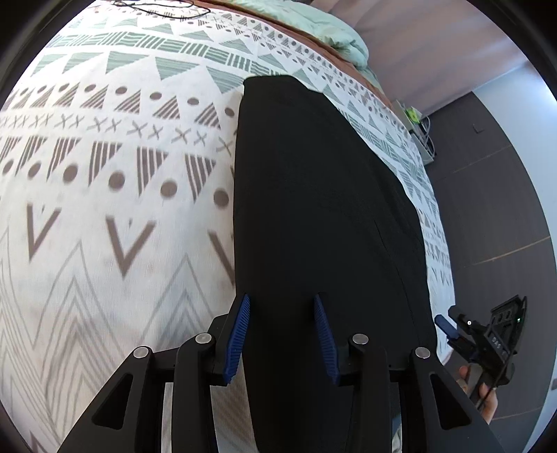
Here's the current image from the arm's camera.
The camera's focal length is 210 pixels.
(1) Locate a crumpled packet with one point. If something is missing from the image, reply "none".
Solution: none
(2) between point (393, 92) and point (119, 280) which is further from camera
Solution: Point (393, 92) is further.
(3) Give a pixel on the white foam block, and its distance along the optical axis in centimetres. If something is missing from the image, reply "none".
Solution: none
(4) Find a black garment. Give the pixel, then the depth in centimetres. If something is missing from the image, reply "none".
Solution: (320, 223), 16.9 centimeters
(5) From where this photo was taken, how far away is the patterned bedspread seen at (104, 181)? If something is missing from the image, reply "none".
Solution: Roughly 11.3 centimeters from the viewpoint.
